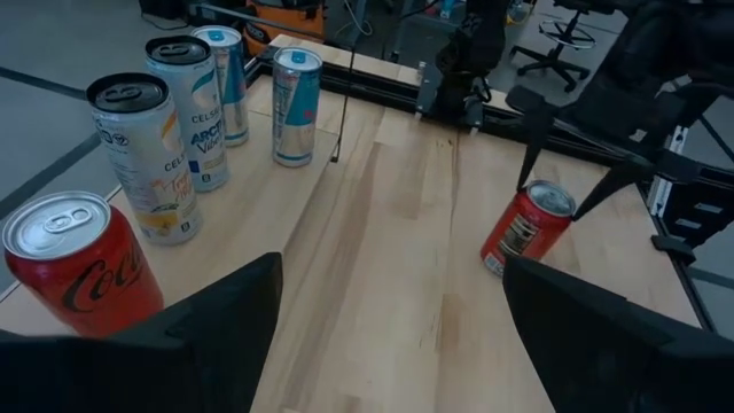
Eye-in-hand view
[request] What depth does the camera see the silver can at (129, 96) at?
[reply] The distance from the camera to the silver can at (129, 96) comes out to 26.9 centimetres.
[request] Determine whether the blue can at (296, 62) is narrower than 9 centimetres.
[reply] yes
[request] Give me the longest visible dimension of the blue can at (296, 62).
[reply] The maximum extent of the blue can at (296, 62) is roughly 13.9 centimetres.
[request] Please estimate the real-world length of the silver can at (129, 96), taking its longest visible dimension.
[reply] In the real world, the longest dimension of the silver can at (129, 96) is about 15.8 centimetres.
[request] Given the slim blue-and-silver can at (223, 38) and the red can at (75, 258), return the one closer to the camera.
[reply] For the slim blue-and-silver can at (223, 38) versus the red can at (75, 258), closer to the camera is the red can.
